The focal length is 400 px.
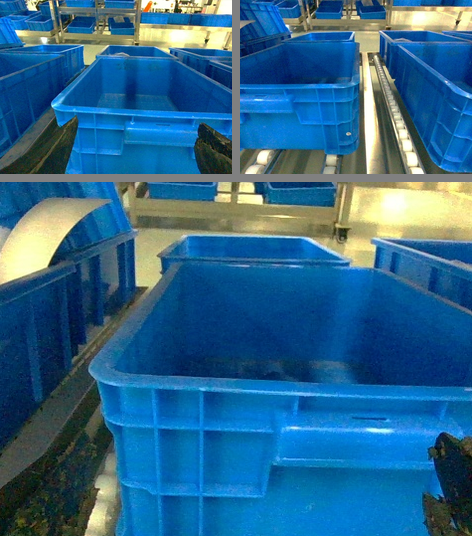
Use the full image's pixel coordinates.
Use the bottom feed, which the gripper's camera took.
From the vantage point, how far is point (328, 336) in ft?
2.12

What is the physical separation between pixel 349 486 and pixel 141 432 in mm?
133

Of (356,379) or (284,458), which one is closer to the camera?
(284,458)

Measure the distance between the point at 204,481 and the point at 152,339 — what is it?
6.21 inches

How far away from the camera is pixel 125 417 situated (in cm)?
22.8

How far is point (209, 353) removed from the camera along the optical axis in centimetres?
65.3

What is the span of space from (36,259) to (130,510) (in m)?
0.39

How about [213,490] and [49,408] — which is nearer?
[213,490]

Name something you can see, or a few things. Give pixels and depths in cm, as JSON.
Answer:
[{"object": "curved pale sheet", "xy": [38, 233], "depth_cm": 53.6}]

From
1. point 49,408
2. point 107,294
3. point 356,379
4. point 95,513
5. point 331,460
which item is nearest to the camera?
point 331,460

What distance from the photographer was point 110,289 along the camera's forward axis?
2.725ft

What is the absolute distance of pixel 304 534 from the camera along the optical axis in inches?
10.71

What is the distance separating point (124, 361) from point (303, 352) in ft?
1.43

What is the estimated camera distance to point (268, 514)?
26.4 centimetres

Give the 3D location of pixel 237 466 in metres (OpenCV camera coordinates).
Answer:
(0.001, 0.065, 0.243)

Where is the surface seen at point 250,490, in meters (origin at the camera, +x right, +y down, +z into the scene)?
(0.009, 0.081, 0.249)

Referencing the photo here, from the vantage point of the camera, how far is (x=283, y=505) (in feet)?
0.85

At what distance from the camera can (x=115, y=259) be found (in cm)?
87.8
